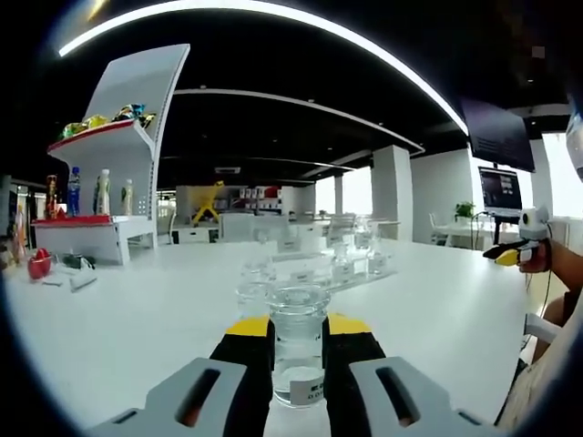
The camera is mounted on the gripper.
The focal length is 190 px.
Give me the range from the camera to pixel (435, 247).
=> approx. 76 cm
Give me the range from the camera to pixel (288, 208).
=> approx. 571 cm
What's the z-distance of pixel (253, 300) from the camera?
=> approx. 17 cm
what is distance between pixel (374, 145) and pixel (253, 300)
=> approx. 513 cm
